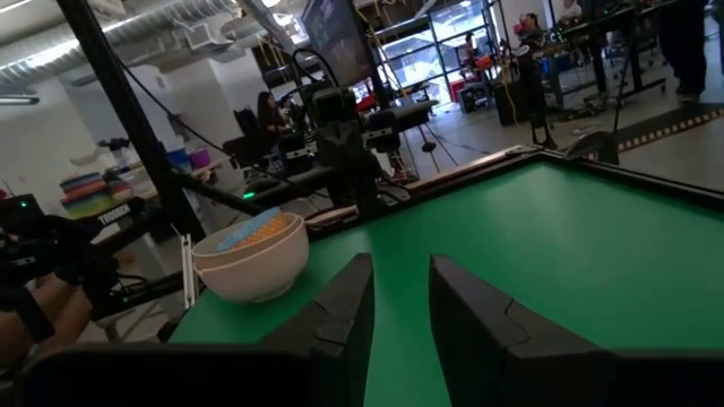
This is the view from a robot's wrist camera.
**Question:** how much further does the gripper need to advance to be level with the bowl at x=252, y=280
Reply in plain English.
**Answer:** Projected onto the approach axis, the distance from the fingertips to the bowl at x=252, y=280 comes to 34.8 cm.

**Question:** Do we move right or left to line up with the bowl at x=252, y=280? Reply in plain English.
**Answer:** To line up with the bowl at x=252, y=280, the gripper must shift left.

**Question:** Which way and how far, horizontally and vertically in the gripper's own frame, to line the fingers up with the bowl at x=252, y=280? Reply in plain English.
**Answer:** The alignment correction needed for the bowl at x=252, y=280 in the gripper frame is 16.6 cm left and 22.4 cm down.

